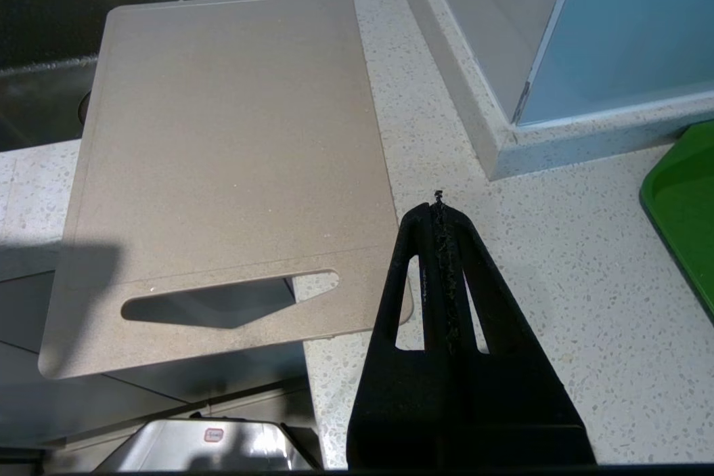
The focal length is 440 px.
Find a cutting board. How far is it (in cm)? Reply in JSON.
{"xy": [231, 193], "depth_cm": 34.3}
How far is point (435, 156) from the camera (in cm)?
36.2
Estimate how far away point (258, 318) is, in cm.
30.9
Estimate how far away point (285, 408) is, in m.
1.014
